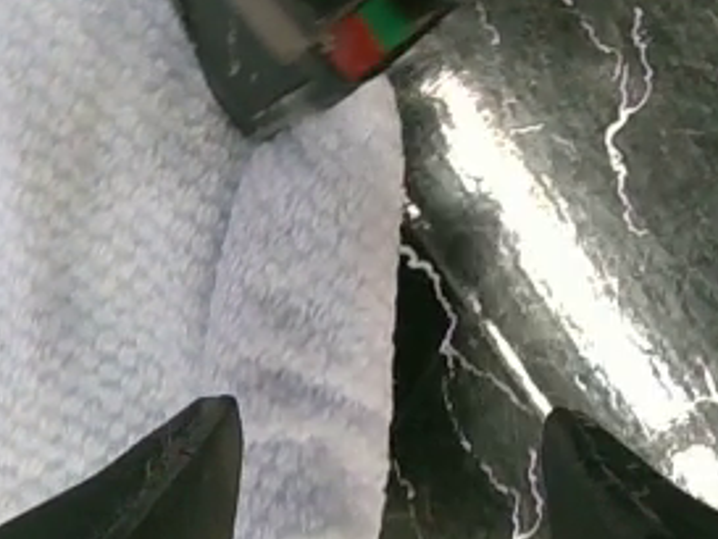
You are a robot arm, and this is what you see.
**Question:** Estimate the distance between the camera and the surface at (406, 130). Report lengths in cm.
**Answer:** 19.8cm

**Question:** Distance of the surface at (316, 248) from the lens in cm?
**Answer:** 19.0cm

**Question:** I want to know how far the surface at (314, 151) is from the surface at (182, 227). Report lengths in cm.
**Answer:** 3.0cm

**Question:** What's the distance to the surface at (632, 435) from the camera position in cm?
**Answer:** 20.4cm

**Question:** From the surface at (316, 248), how far is the surface at (430, 237) in cm?
**Answer:** 2.4cm

**Question:** Judging from the image, how far is the surface at (406, 130) from the surface at (632, 435) in cm?
**Answer:** 7.6cm

